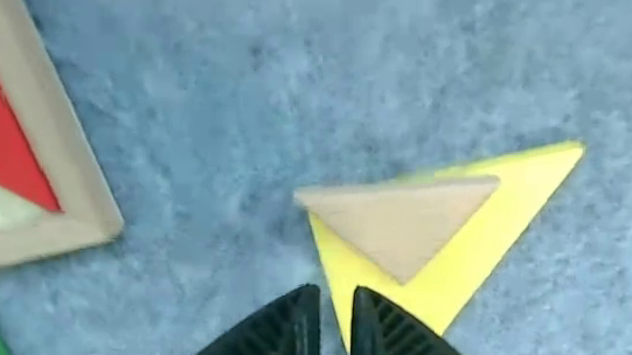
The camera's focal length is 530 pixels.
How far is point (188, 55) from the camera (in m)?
0.13
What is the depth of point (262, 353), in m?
0.10
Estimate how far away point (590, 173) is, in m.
0.14
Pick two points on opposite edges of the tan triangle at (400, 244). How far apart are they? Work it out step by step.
True span ≈ 2.8 cm
Edges: (396, 180), (403, 284)
Span in pixels = √((403 - 396)² + (284 - 180)²) = 104 px
